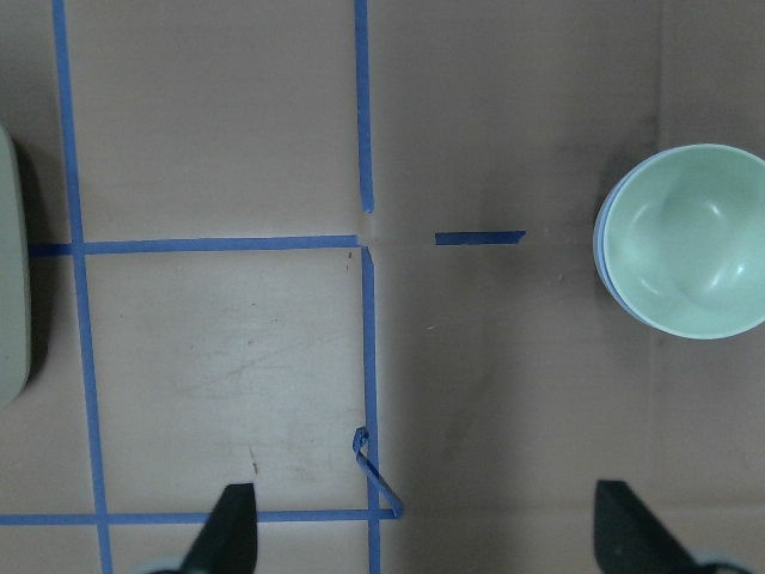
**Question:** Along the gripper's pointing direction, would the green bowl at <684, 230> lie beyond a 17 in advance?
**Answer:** No.

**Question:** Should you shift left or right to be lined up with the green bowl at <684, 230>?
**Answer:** Easy: right.

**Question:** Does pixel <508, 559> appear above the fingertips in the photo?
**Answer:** No.

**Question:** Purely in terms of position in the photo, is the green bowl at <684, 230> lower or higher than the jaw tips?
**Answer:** In the photo, the green bowl at <684, 230> appears higher than the jaw tips.

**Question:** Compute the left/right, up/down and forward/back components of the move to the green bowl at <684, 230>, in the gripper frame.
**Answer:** It's 8.9 in to the right, 2.9 in up and 11.4 in forward in the gripper's frame.

